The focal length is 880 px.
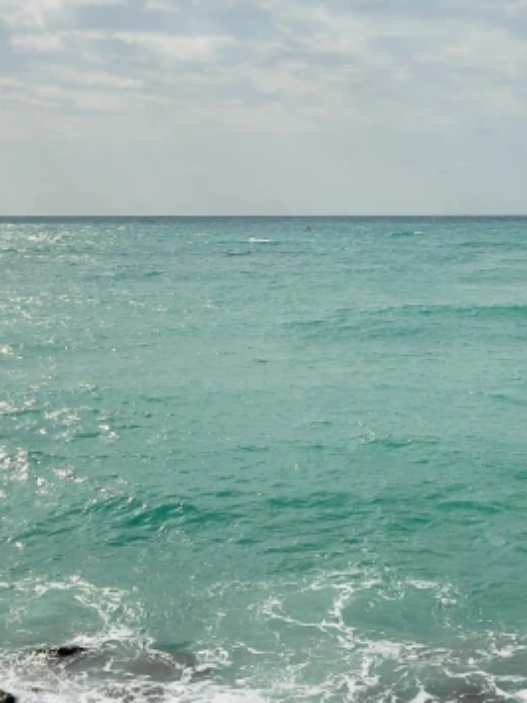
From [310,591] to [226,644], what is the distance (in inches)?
68.2

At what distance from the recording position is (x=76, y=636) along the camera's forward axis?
12613mm

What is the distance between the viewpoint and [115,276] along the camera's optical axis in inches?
2567

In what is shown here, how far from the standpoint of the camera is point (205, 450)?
20325mm

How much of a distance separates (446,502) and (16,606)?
296 inches

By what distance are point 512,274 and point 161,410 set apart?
144 feet

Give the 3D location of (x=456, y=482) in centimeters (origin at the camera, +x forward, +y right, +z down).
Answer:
(1761, 385, 254)

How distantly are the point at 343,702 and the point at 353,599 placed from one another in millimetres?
2564

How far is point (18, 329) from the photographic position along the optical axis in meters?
38.5

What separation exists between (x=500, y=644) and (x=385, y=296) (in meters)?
38.0

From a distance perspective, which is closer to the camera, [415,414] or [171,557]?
[171,557]

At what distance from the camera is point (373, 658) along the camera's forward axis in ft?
37.5

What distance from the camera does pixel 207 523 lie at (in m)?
16.2

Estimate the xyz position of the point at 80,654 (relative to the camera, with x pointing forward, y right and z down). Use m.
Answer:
(12.07, -2.23, 3.72)

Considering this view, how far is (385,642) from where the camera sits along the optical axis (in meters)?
11.8

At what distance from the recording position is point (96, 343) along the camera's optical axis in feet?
113

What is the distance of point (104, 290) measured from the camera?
5514 cm

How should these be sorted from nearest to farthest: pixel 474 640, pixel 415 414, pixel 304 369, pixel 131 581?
1. pixel 474 640
2. pixel 131 581
3. pixel 415 414
4. pixel 304 369

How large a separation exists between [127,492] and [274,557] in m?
4.37

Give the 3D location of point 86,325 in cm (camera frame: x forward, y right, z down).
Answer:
(3945, -757, -125)

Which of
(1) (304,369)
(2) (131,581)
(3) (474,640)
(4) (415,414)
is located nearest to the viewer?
(3) (474,640)

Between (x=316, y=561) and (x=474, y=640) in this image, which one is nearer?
(x=474, y=640)

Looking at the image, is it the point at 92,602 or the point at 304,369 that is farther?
the point at 304,369
